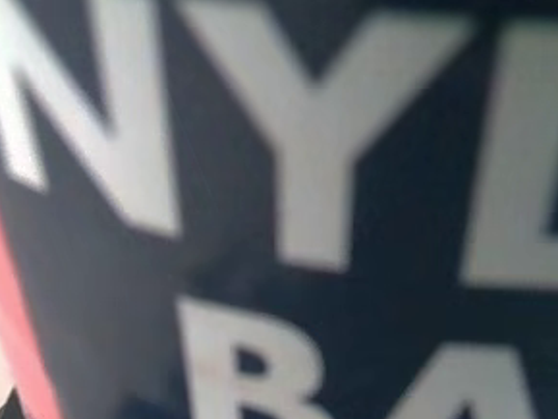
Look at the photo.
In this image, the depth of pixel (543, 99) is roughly 3.8 cm.
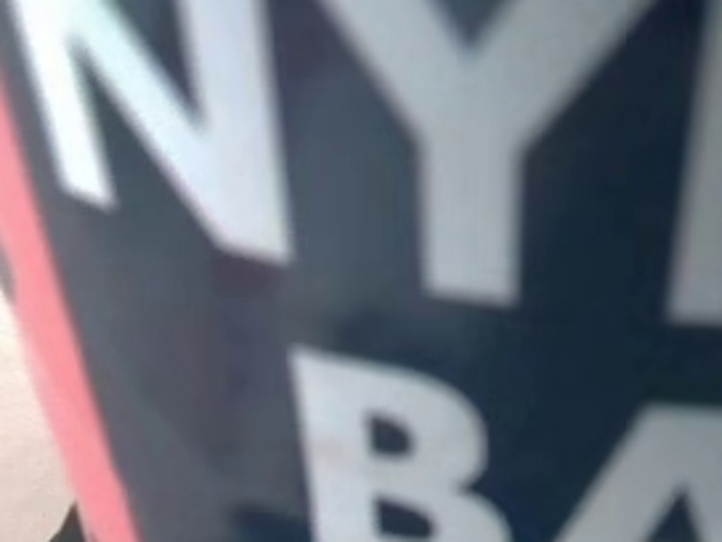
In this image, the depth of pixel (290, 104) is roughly 4.3 cm.
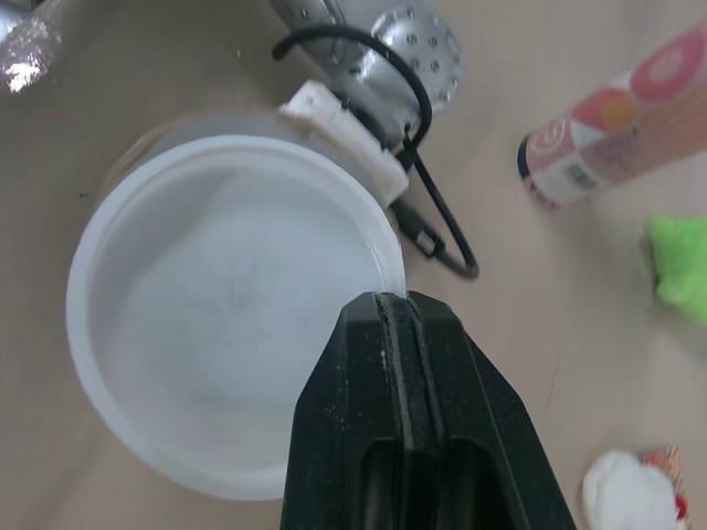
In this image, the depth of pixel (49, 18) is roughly 21.4 cm.
